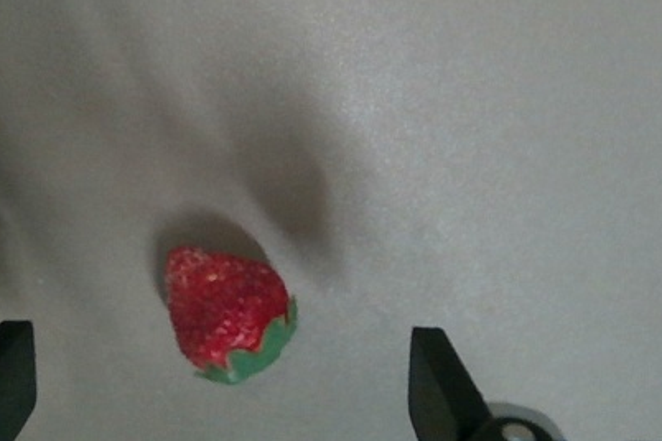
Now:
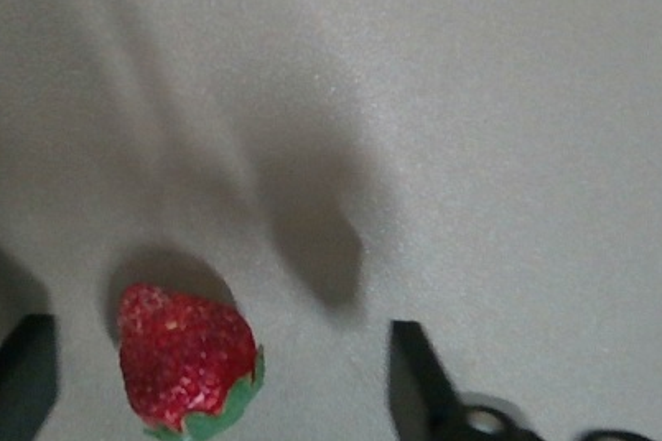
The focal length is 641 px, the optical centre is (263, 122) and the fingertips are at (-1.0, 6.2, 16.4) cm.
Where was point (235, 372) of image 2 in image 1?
[269, 314]
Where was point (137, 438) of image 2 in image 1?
[189, 382]
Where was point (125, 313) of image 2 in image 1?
[171, 271]
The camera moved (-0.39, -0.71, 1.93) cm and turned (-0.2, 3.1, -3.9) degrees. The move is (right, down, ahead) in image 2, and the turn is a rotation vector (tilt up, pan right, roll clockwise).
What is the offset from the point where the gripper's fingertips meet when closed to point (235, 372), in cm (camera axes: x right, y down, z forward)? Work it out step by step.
In image 1: (269, 314)
Lens distortion: small
With the camera's turn undone = (269, 314) rotated by (0.2, -3.1, 3.9) degrees = (221, 311)
Parallax in y = 311 - 372 = -61 px
Pixels from centre = 311 - 122 = 189 px
Depth = (focal length * move down - pixels from centre * move ahead) / parallax = (641 * (-0.71) - 189 * 1.93) / (-61) = (-455.11 - 364.77) / (-61) = -819.88 / (-61) = 13.4 cm
Right of the camera = (x - centre x) * depth / focal length = (235 - 263) * 13.4 / 641 = -0.6 cm
Down from the camera = (y - centre y) * depth / focal length = (372 - 122) * 13.4 / 641 = 5.2 cm
From the fingertips = (right, down, depth) - fingertips = (-0.6, 5.2, 13.4) - (-1.0, 6.2, 16.4) = (0.4, -1.0, -3.0) cm
Is that point where the fingertips would close? maybe
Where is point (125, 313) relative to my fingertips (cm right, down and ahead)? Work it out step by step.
In image 1: (171, 271)
Lens distortion: small
With the camera's turn undone = (171, 271) rotated by (0.2, -3.1, 3.9) degrees = (125, 262)
Parallax in y = 262 - 313 = -51 px
Pixels from centre = 262 - 122 = 140 px
Depth = (focal length * move down - pixels from centre * move ahead) / parallax = (641 * (-0.71) - 140 * 1.93) / (-51) = (-455.11 - 270.2) / (-51) = -725.31 / (-51) = 14.2 cm
Right of the camera = (x - centre x) * depth / focal length = (125 - 263) * 14.2 / 641 = -3.1 cm
Down from the camera = (y - centre y) * depth / focal length = (313 - 122) * 14.2 / 641 = 4.2 cm
From the fingertips = (right, down, depth) - fingertips = (-3.1, 4.2, 14.2) - (-1.0, 6.2, 16.4) = (-2.1, -2.0, -2.2) cm
Is that point where the fingertips would close? no
